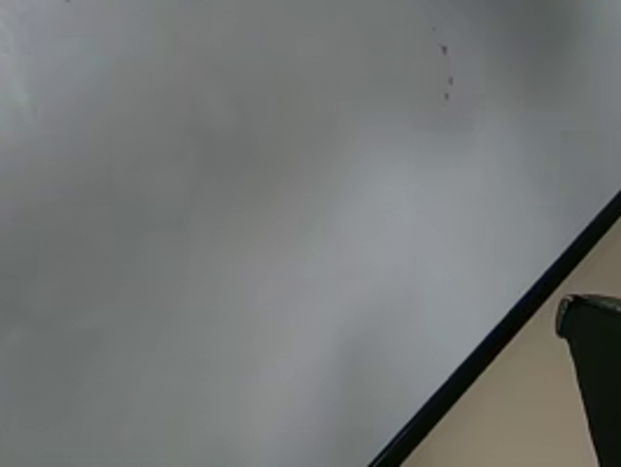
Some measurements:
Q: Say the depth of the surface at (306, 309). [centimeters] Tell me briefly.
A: The surface at (306, 309) sits 16.1 centimeters from the camera.
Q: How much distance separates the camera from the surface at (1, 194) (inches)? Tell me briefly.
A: The depth of the surface at (1, 194) is 5.1 inches.
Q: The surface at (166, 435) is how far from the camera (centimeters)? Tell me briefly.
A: Measured from the camera, the surface at (166, 435) is 14.1 centimeters away.
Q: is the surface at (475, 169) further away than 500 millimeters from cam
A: No.
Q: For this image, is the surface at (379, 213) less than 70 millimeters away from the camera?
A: No.
